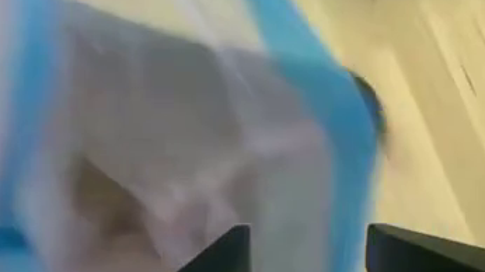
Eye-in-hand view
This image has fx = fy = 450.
the blue strip located at (348, 189) lateral side relative to the gripper = right
forward gap from the jaw tips along the approach axis to the blue strip located at (348, 189) = 0.278 meters
